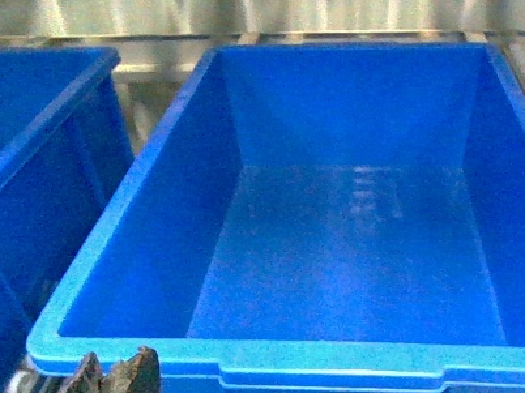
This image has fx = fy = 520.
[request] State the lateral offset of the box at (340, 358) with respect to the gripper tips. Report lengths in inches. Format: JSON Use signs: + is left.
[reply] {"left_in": 0.3}
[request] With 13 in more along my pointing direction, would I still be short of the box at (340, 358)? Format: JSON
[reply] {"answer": false}
